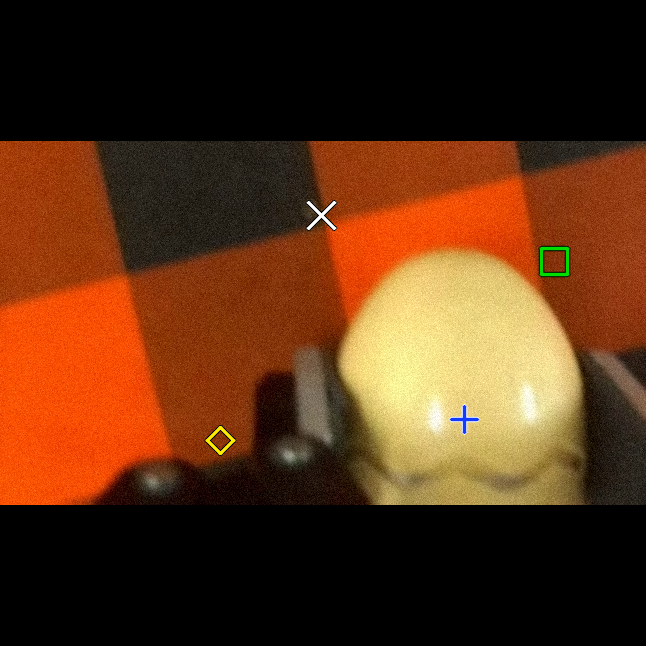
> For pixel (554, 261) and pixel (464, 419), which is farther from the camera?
Pixel (554, 261)
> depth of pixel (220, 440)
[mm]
183 mm
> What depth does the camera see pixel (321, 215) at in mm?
180 mm
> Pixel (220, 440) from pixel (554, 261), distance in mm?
80 mm
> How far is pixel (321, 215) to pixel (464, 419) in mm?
55 mm
